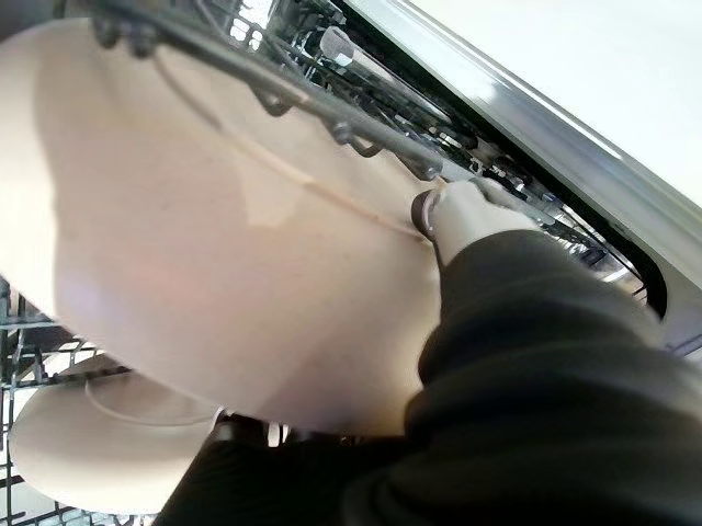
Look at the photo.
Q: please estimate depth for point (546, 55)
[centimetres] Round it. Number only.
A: 17
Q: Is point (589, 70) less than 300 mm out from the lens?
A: yes
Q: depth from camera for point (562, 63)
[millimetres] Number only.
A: 169
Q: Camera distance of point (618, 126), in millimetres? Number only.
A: 154
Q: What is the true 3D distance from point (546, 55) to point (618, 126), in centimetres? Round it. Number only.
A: 5
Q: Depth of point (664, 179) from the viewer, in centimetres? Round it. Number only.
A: 14
